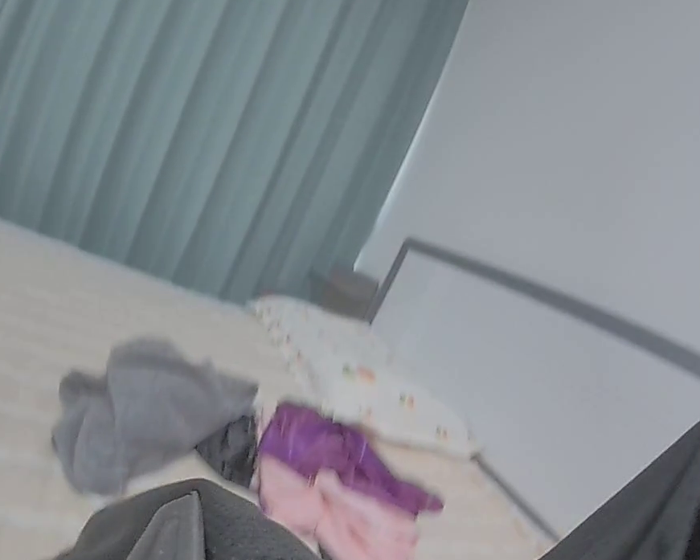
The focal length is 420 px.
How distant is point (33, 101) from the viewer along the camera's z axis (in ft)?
3.642

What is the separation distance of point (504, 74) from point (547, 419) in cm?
116.9

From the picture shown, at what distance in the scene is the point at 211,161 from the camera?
1463 mm

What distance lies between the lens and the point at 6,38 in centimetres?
99.9

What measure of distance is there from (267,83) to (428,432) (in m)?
1.304

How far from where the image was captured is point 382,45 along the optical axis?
1.658m

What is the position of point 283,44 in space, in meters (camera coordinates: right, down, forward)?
(-0.207, -0.899, 1.471)

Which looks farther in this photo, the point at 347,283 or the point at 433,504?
the point at 347,283

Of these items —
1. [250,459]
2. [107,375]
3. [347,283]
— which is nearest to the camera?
[107,375]

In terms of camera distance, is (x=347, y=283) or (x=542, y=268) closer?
(x=542, y=268)

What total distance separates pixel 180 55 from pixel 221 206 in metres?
0.588

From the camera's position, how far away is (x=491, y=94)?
4.883ft

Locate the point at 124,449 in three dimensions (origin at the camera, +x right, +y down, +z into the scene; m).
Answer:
(-0.213, 0.170, 0.347)

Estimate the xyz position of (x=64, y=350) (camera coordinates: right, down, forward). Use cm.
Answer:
(-42.9, 11.0, 52.9)

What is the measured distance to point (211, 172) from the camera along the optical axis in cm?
147.2

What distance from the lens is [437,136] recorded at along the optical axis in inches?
66.22

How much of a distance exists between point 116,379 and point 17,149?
4.251ft

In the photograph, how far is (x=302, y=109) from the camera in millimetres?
1602

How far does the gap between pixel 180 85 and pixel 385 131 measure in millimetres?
863

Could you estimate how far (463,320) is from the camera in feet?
4.004

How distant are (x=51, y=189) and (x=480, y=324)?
148.5 centimetres

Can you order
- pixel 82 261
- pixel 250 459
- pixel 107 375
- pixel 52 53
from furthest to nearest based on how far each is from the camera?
pixel 52 53, pixel 82 261, pixel 250 459, pixel 107 375

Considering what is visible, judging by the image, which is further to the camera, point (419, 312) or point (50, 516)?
point (419, 312)
